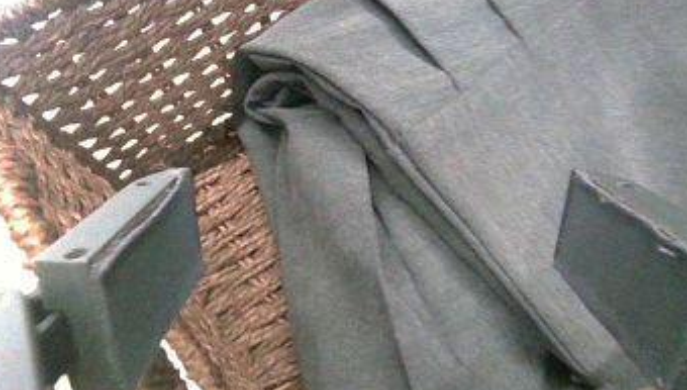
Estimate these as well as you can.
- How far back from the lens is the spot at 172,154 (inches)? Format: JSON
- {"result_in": 10.6}
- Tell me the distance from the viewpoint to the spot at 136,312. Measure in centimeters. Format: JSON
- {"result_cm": 7.7}
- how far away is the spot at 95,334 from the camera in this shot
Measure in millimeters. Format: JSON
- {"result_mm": 69}
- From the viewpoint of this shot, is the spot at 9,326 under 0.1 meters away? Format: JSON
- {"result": true}
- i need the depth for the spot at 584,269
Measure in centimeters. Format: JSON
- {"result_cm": 9.3}
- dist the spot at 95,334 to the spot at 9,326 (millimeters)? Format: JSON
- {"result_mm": 12}
